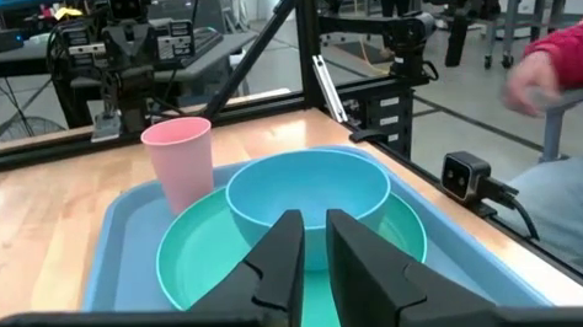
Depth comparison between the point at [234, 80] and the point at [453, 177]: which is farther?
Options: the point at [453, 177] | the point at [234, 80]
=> the point at [234, 80]
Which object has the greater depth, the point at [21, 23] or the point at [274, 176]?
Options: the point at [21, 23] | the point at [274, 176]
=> the point at [21, 23]
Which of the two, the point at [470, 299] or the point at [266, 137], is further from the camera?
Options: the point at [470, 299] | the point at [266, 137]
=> the point at [266, 137]
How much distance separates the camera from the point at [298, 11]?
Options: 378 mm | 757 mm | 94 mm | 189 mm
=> 757 mm
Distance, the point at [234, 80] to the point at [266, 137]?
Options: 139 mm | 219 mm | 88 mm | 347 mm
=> 139 mm
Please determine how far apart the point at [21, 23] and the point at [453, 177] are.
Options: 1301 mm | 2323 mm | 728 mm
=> 1301 mm
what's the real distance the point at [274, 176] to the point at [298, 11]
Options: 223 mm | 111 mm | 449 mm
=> 449 mm
